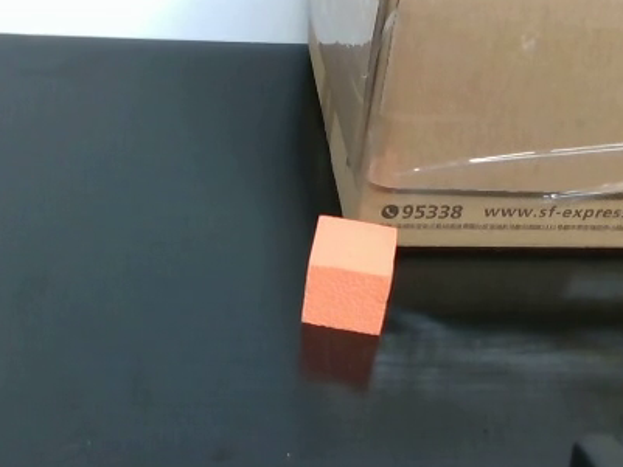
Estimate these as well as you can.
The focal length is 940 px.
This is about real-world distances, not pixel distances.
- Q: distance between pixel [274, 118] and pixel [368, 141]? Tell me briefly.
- The estimated distance from pixel [368, 141] to pixel [274, 118] is 141mm.
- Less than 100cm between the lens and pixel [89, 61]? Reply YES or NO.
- YES
